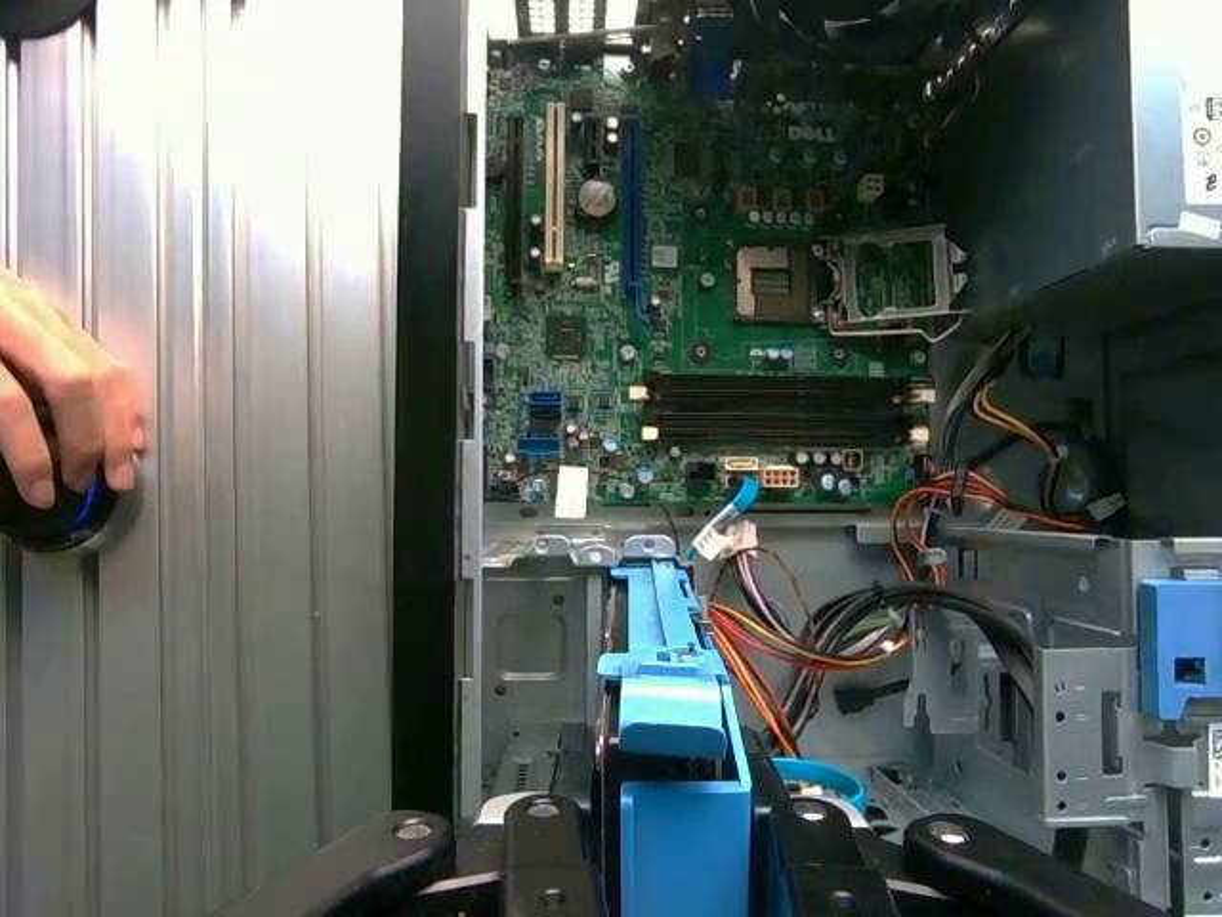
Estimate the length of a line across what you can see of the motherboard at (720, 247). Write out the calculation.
Physical size: about 22.1 cm
Edges: (716, 499), (723, 92)
Apparent size = sqrt((723 - 716)^2 + (499 - 92)^2) = 407 px
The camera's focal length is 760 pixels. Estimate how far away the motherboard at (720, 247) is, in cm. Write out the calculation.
Depth = focal length * physical size / apparent size = 760 * 22.1 / 407 = 41.3 cm
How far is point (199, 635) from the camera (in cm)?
40.2
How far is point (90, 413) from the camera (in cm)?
35.6
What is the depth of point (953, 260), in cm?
38.7
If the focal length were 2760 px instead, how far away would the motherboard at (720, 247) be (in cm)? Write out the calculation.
Depth = focal length * physical size / apparent size = 2760 * 22.1 / 407 = 149.9 cm
